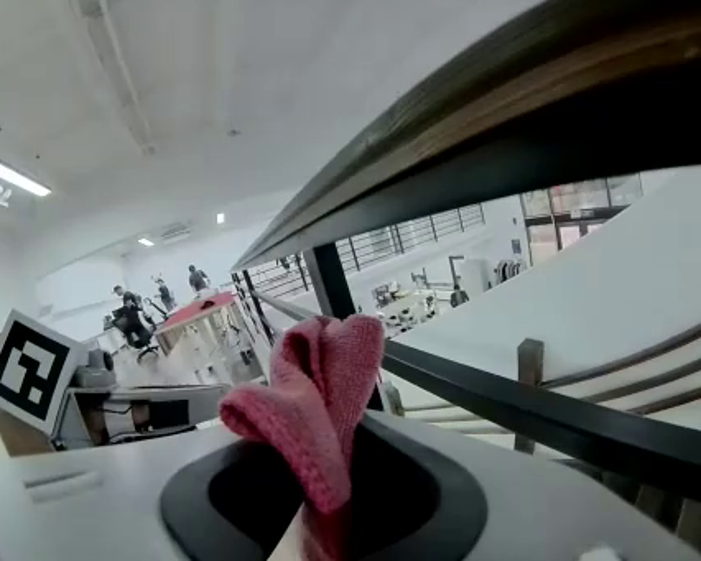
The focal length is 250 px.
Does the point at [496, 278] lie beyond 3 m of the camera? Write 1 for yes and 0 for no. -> 1
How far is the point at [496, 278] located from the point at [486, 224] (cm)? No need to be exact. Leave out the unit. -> 171
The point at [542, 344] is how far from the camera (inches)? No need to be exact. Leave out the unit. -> 56
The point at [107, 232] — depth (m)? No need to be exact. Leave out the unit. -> 3.00
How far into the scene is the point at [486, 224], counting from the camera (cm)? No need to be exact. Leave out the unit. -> 721
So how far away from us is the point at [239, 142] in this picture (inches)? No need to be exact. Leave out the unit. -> 145
